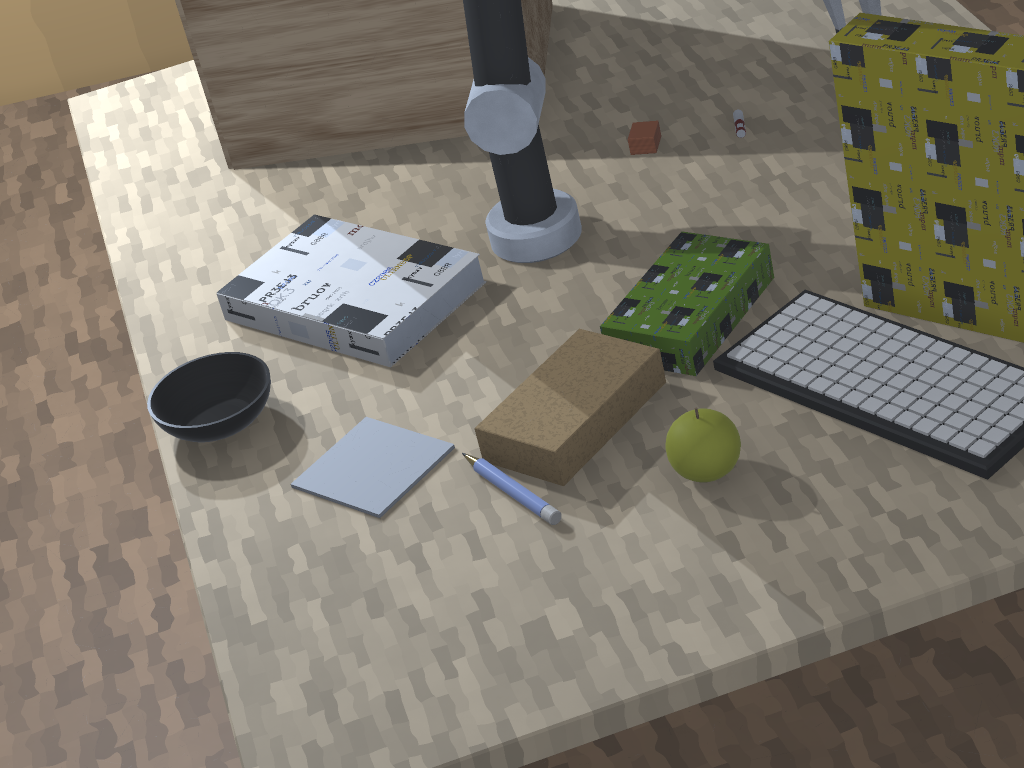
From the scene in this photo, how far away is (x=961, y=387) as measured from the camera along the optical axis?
74.57 inches

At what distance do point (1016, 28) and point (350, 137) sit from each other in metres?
1.81

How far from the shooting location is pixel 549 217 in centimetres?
222.5

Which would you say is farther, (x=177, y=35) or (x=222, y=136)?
(x=177, y=35)

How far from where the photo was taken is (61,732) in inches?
114.14

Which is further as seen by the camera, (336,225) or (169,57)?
(169,57)

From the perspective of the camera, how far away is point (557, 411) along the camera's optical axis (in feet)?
6.39

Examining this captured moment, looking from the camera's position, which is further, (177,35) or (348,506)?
(177,35)

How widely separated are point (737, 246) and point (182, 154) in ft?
2.54

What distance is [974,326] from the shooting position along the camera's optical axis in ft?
6.49

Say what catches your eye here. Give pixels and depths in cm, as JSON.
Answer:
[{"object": "book", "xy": [352, 289], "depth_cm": 219.1}, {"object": "block", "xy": [644, 137], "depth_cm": 234.8}]

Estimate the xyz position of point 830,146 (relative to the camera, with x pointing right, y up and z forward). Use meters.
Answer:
(0.329, 0.245, 2.295)

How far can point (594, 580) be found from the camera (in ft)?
5.95

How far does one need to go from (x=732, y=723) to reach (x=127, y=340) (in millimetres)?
1424

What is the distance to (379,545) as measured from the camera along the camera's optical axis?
1.91 meters

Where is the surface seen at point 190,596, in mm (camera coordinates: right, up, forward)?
(-445, -294, 3076)

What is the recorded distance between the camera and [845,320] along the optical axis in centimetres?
200.9

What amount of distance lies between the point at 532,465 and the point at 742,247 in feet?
1.08
